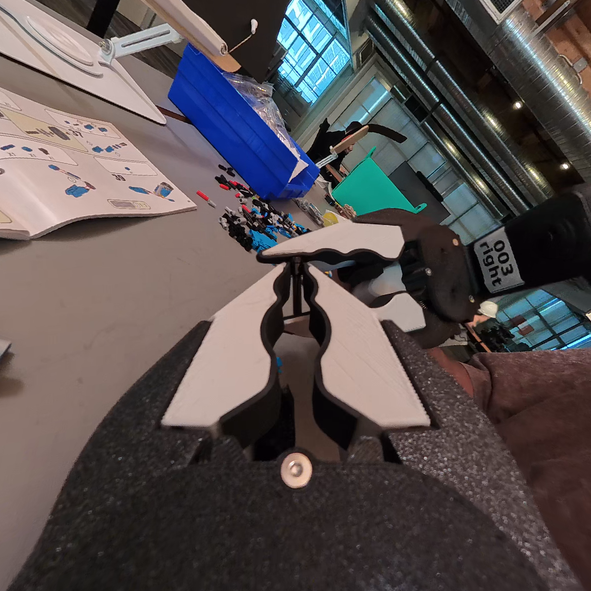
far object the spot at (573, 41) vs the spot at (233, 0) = the spot at (573, 41)
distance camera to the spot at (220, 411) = 0.067 m
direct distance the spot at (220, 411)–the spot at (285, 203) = 0.623 m
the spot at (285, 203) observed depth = 0.640 m
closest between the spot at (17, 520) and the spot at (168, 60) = the spot at (17, 520)
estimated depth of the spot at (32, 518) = 0.103 m
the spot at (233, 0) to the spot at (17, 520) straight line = 0.525 m
